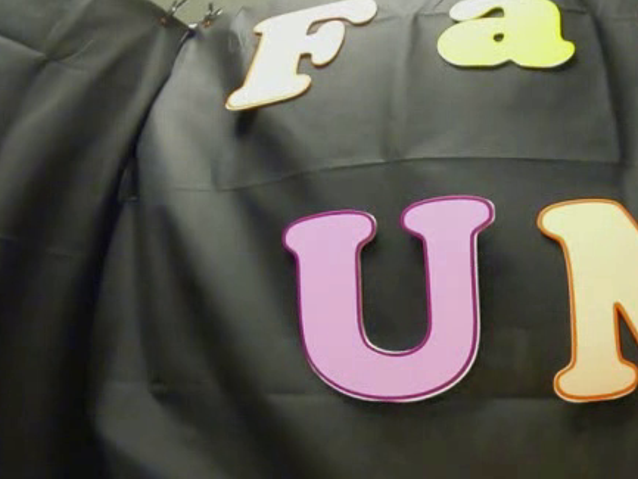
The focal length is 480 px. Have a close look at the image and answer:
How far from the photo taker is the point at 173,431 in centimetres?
71.6

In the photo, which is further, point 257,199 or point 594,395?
point 257,199

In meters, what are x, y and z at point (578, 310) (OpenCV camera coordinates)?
(0.330, 0.095, 0.532)

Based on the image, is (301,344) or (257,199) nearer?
(301,344)

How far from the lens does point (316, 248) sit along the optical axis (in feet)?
2.311

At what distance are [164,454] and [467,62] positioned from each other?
0.915 meters

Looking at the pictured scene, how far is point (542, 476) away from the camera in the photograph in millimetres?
488

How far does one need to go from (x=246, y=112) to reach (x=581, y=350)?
0.772 m

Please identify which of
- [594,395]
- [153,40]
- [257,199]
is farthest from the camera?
[153,40]

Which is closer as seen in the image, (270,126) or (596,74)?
(596,74)

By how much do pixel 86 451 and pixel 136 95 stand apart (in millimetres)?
830

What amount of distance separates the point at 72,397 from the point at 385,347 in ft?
1.899

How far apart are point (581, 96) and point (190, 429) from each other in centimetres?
87.6

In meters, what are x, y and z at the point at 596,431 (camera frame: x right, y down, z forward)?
(0.348, 0.274, 0.479)

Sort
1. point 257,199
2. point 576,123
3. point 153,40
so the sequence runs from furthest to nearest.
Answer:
point 153,40
point 257,199
point 576,123

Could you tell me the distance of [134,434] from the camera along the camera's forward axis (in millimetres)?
727

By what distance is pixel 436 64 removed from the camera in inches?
30.75

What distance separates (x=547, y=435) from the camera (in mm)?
502

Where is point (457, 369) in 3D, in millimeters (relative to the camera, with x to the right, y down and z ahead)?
(178, 191, 573)

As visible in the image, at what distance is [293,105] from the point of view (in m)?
0.873

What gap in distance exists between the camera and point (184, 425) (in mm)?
718

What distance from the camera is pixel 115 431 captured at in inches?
29.18

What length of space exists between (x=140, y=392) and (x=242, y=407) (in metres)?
0.209
